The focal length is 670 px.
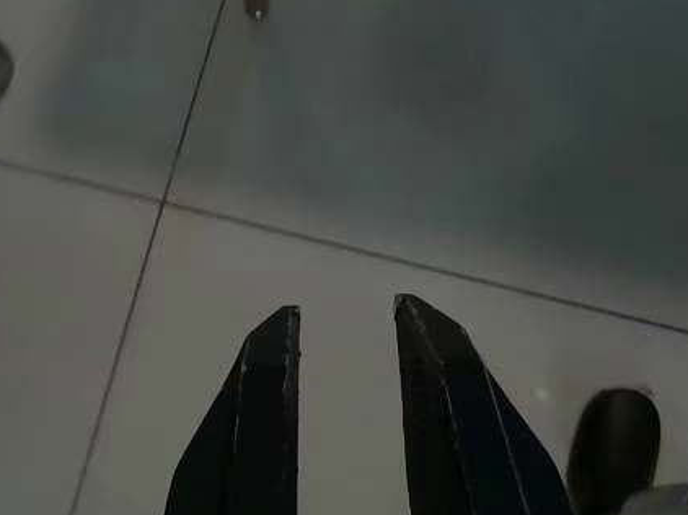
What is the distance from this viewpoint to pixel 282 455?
0.245 feet

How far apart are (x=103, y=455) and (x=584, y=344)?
1.570 feet

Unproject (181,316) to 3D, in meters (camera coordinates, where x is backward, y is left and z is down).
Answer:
(-0.675, 0.165, 0.060)

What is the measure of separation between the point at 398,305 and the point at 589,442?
21.58 inches

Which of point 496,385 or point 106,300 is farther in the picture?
point 106,300

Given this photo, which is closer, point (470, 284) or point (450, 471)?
point (450, 471)

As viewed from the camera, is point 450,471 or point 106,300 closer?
point 450,471

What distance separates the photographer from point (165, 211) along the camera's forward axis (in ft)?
2.29

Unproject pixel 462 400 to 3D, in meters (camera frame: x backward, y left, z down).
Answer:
(-0.082, -0.014, 0.017)

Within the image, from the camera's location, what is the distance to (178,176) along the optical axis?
70.0 centimetres

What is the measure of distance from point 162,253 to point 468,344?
635 mm

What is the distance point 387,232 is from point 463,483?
23.22 inches

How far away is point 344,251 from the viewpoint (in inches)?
26.03

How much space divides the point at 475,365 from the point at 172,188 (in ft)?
2.13

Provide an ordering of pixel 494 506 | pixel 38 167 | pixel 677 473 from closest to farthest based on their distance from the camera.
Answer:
pixel 494 506
pixel 677 473
pixel 38 167

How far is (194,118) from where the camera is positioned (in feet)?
2.33

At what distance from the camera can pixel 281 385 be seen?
3.36 inches

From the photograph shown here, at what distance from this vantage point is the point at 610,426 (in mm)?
596

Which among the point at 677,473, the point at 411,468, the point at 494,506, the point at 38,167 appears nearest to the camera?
the point at 494,506

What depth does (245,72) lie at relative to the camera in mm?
715

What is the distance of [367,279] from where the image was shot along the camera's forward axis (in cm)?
65.2

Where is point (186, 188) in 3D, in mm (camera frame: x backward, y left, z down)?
(-696, 166, -73)

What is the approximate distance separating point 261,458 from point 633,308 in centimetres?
62.0
